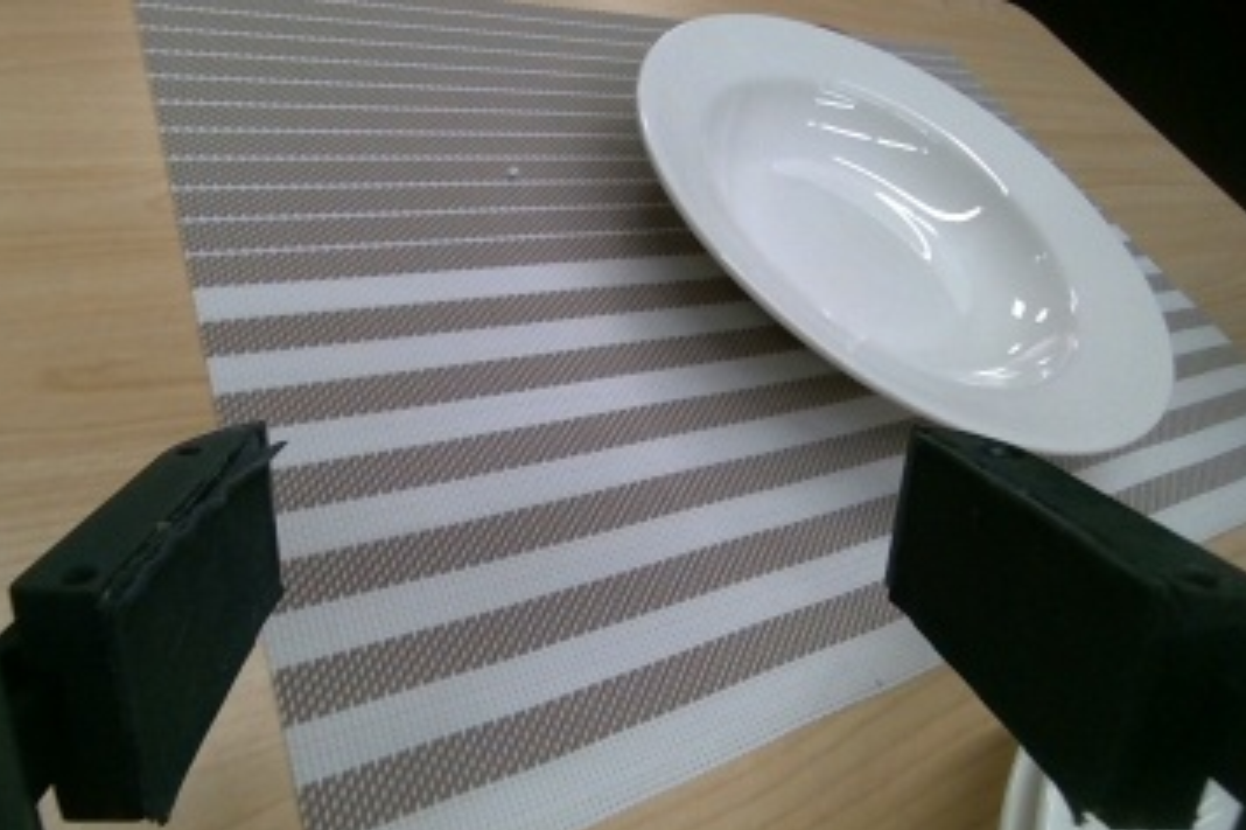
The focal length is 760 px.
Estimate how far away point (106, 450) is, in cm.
16.7
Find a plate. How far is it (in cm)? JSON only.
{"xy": [897, 225], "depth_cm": 31.6}
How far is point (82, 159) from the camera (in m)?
0.21
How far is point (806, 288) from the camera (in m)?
0.28
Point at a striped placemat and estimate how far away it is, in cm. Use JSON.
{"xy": [586, 481], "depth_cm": 20.2}
